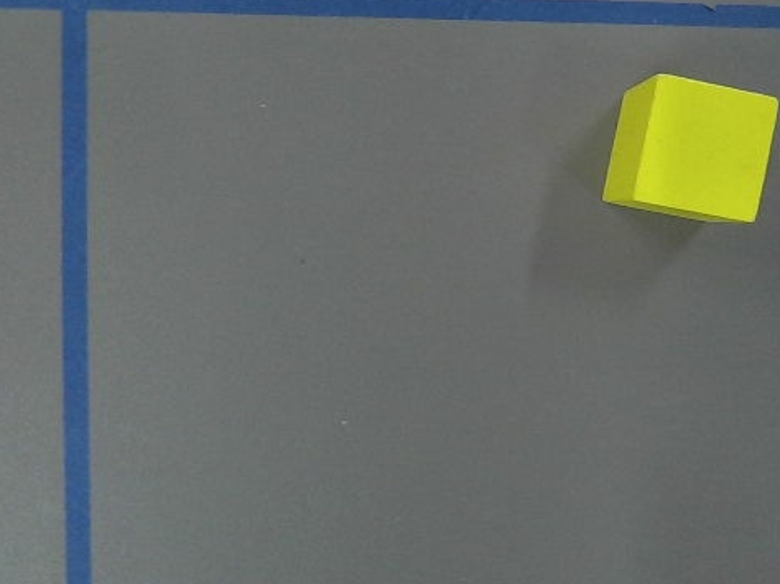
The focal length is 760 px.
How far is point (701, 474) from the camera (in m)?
0.347
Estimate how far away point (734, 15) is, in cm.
34.1
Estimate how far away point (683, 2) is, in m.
0.338
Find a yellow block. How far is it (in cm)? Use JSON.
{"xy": [693, 140], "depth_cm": 28.9}
